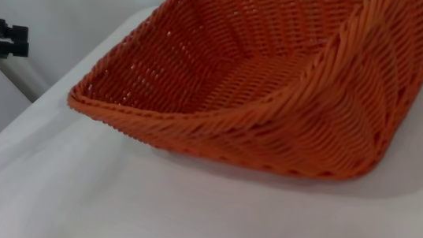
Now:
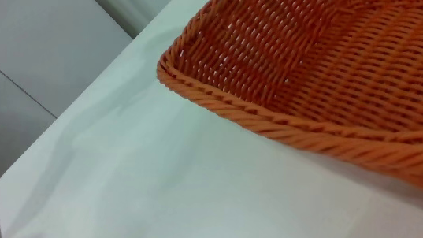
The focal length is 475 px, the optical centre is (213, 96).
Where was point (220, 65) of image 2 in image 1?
[124, 99]
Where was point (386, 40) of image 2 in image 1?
[255, 77]
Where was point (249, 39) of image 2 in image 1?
[149, 78]
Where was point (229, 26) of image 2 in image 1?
[132, 67]
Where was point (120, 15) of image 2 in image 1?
[23, 86]
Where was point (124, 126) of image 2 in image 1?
[29, 171]
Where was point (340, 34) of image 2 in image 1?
[222, 76]
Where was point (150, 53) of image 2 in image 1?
[56, 108]
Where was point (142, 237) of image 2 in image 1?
out of view
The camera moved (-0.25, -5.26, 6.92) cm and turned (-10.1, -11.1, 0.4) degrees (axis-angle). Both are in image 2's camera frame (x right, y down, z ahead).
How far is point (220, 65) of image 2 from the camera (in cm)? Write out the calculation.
In image 1: (124, 99)
Lens distortion: small
Corrected for the turn = (124, 99) rotated by (10.1, 11.1, -0.4) degrees = (216, 15)
Shift in y = 15 - 65 = -50 px
Pixels from centre = 15 - 96 = -81 px
Depth = (focal length · move down - pixels from centre · move ahead) / shift = (475 · (-5.26) - (-81) · 6.92) / (-50) = (-2498.5 - (-560.52)) / (-50) = -1937.98 / (-50) = 38.8 cm
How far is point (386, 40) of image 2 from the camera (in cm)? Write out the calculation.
In image 1: (255, 77)
Lens distortion: small
Corrected for the turn = (255, 77) rotated by (10.1, 11.1, -0.4) degrees = (353, -12)
Shift in y = -12 - 40 = -52 px
Pixels from centre = -12 - 96 = -108 px
Depth = (focal length · move down - pixels from centre · move ahead) / shift = (475 · (-5.26) - (-108) · 6.92) / (-52) = (-2498.5 - (-747.36)) / (-52) = -1751.14 / (-52) = 33.7 cm
